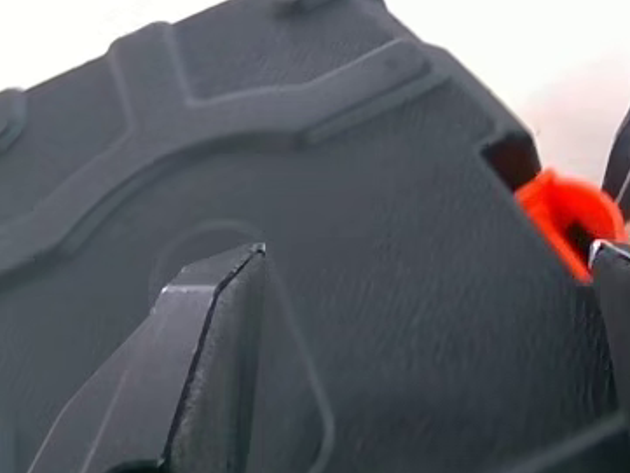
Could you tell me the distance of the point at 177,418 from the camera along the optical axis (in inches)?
2.50

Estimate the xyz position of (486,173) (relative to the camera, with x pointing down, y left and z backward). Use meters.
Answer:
(-0.011, -0.030, -0.119)

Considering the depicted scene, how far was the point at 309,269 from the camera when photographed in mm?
118

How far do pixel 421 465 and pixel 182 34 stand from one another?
12.5 cm

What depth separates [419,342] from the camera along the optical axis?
0.103 metres

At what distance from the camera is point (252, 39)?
0.163 m

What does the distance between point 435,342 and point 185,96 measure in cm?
8.8

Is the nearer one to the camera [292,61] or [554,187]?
[554,187]

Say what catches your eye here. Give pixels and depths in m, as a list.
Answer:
- latch (561, 210): 0.130 m

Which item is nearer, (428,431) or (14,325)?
(428,431)

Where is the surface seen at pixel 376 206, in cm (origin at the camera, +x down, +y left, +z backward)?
(-0.5, -1.1, -12.3)

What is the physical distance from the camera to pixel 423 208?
120mm

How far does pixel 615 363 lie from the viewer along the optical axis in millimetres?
92

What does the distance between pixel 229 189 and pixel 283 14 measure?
5.2 cm

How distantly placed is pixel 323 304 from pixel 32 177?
3.57 inches

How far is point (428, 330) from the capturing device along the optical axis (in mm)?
104

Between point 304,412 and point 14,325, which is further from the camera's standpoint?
point 14,325

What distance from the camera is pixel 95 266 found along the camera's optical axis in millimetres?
140
